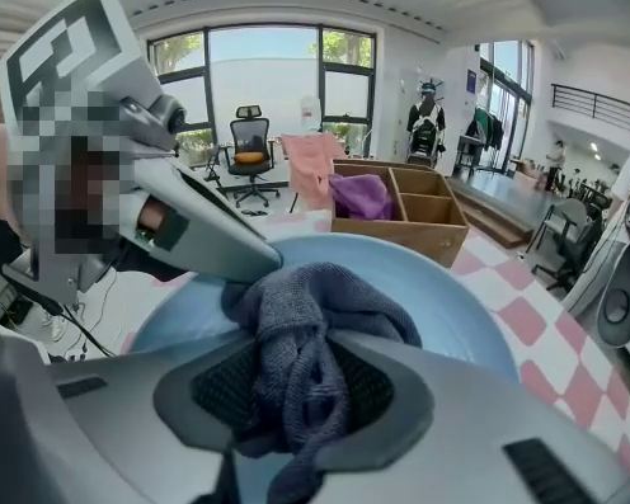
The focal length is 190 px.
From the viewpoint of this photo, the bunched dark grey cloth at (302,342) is 0.090 m away.
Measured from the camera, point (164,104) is 0.072 m away.
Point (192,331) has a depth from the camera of 0.106 m.
